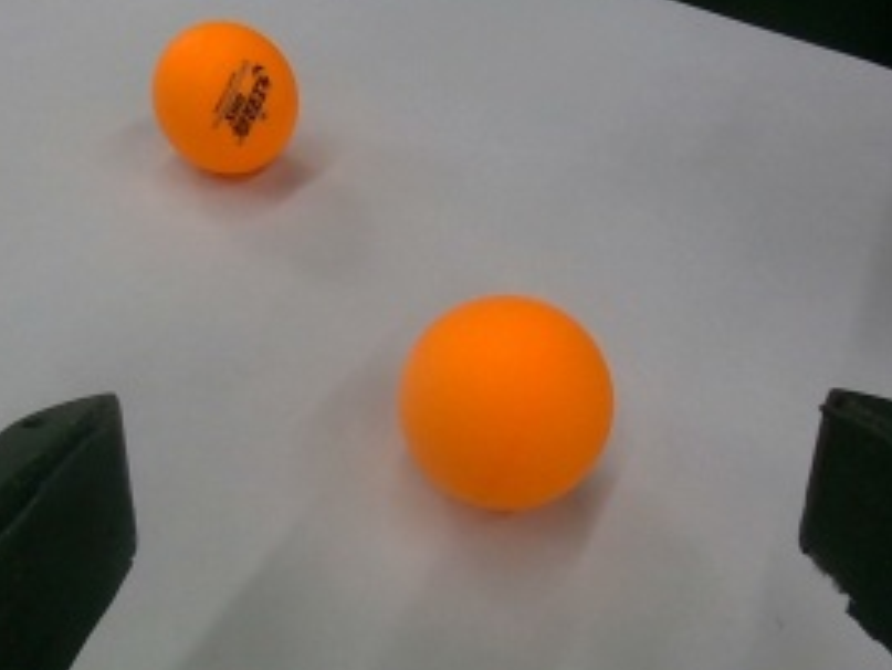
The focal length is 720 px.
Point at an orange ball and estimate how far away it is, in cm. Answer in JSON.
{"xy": [505, 386], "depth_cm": 11.9}
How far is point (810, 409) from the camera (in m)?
0.174
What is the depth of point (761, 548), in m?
0.146
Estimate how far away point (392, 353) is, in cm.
17.2
